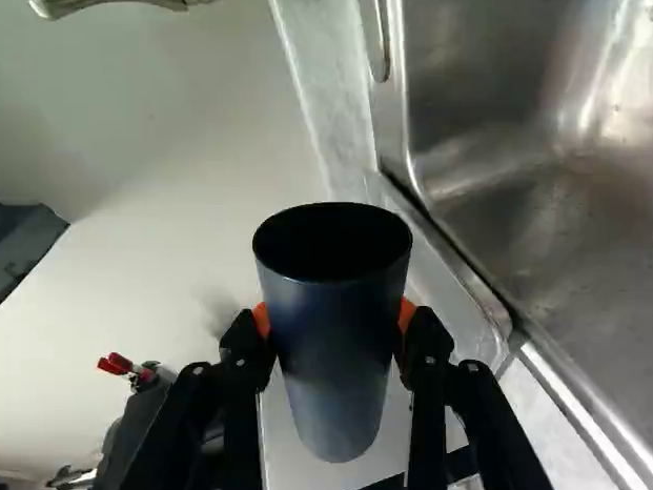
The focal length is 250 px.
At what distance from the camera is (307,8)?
30.8 centimetres

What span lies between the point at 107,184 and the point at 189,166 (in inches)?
5.02

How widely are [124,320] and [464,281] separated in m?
0.70

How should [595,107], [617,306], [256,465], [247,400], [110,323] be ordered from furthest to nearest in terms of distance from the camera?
[110,323] → [595,107] → [617,306] → [247,400] → [256,465]

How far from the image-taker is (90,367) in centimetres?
64.6

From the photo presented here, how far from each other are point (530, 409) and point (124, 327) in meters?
0.77

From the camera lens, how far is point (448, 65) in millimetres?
255

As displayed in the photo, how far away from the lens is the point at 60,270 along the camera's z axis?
1.537 ft

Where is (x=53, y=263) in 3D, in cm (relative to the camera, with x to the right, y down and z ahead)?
(-49.7, 3.4, 45.6)

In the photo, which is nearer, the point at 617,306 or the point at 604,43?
the point at 617,306

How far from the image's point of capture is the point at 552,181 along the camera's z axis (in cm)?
27.6

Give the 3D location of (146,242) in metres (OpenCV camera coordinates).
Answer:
(-0.336, -0.004, 0.475)

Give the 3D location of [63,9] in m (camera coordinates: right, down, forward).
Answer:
(-0.197, -0.176, 0.183)

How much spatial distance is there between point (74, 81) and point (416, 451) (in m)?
0.51

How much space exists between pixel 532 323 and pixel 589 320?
1.42 inches

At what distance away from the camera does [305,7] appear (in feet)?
1.01

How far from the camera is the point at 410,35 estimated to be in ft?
0.78

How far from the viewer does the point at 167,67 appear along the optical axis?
334 millimetres

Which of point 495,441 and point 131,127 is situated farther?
point 131,127

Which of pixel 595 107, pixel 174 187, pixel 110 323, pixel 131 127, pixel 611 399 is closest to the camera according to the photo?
pixel 611 399

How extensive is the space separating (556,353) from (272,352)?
8.19 inches

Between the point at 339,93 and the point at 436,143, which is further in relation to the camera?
the point at 339,93

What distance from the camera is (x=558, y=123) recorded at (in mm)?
282
